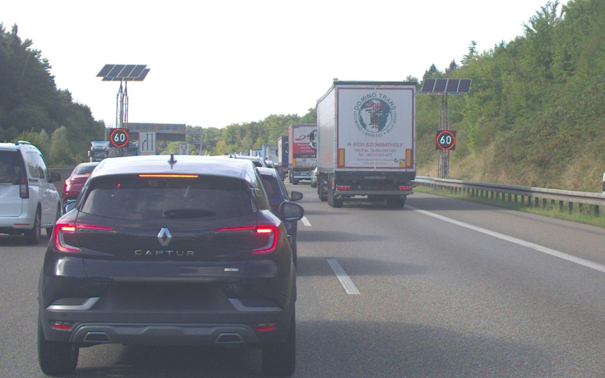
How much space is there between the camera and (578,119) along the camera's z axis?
6274 cm

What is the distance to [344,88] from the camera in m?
46.2

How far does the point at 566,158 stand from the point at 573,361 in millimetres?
51607

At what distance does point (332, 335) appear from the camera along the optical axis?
42.7 ft

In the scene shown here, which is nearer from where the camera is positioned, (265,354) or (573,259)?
(265,354)

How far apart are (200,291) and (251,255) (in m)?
0.41

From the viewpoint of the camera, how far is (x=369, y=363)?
447 inches

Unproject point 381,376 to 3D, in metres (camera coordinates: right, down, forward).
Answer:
(0.56, 1.33, 10.70)

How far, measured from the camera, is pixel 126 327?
9720mm

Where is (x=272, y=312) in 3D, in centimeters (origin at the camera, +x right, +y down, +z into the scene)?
(-20, 81, 986)

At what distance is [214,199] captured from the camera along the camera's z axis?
10.0 m

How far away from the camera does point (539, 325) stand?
13933 mm

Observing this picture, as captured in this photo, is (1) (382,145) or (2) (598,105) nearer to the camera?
(1) (382,145)

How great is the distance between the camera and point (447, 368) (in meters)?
11.2

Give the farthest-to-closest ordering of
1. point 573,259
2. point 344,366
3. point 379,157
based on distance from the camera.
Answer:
point 379,157, point 573,259, point 344,366

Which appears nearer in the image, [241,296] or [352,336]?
[241,296]

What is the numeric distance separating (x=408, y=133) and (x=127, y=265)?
36.9 metres

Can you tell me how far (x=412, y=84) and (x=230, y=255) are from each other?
36.8m

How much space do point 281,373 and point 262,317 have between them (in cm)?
54

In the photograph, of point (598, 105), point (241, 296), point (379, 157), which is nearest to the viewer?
point (241, 296)

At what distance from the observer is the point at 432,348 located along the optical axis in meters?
12.2

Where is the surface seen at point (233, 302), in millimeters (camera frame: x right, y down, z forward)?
(-452, 739, 9817)

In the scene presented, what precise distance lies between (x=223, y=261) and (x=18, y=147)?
54.7 feet
